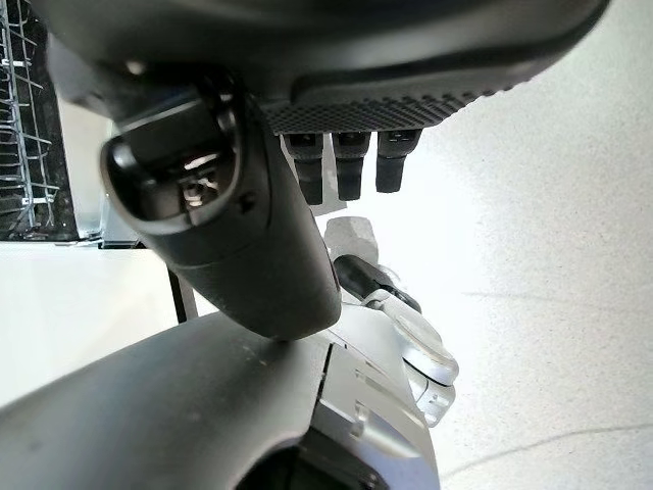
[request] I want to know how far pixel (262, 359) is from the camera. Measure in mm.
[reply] 103mm
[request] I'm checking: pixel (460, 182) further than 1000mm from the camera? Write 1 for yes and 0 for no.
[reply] 0
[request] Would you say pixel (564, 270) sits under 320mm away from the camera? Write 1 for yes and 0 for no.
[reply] 0
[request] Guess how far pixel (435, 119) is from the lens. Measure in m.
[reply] 0.09m
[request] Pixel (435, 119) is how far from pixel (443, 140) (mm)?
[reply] 575mm
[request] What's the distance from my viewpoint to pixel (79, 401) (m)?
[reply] 0.06m
